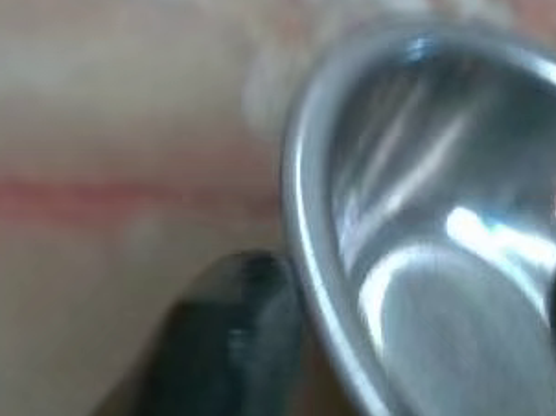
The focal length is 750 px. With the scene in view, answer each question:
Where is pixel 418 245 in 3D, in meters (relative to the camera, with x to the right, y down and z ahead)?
(0.032, 0.009, 0.168)

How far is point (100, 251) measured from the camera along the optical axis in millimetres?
155

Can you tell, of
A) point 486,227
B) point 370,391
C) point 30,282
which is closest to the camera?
point 370,391

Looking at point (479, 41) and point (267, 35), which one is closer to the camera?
point (479, 41)

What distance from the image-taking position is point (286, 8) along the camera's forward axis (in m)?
0.213

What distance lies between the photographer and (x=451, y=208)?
0.170m

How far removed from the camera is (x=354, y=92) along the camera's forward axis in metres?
0.141

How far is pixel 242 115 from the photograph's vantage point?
18.4 centimetres

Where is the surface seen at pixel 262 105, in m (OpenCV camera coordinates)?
(-0.004, -0.025, 0.187)

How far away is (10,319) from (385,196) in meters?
0.078

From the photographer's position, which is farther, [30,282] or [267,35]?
[267,35]

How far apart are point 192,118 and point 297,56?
39 mm

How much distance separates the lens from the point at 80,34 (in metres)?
0.188

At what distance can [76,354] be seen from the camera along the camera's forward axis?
0.141 m

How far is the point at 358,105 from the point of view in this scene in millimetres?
144

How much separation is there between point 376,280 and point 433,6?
0.112 m

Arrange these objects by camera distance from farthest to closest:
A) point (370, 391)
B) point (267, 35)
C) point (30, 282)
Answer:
point (267, 35)
point (30, 282)
point (370, 391)

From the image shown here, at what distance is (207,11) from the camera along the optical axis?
0.669 feet

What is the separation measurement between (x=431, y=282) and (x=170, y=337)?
0.330 feet

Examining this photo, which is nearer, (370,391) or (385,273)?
(370,391)

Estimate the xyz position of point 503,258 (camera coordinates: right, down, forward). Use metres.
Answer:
(0.053, 0.012, 0.170)
